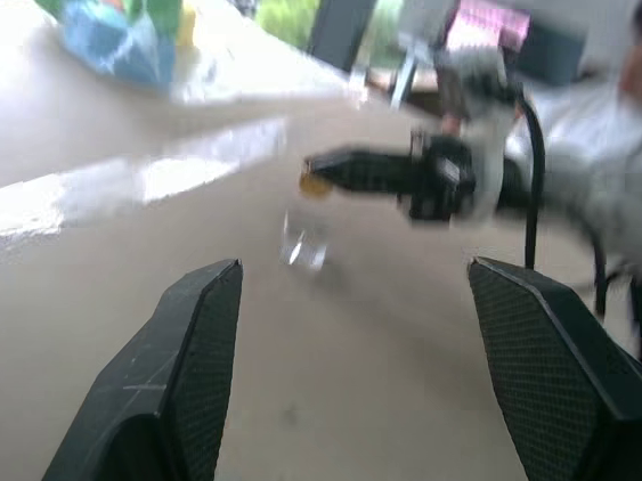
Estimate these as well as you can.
Q1. Could you estimate how far point x=505, y=412 is from the camera? Reply in plain English.
A1. Depth: 3 in.

Q2. Could you estimate how far point x=81, y=239 is from the camera? Reply in plain English.
A2. Depth: 10 in.

Q3. Could you estimate how far point x=243, y=195 is from the camera? Reply in plain English.
A3. Depth: 14 in.

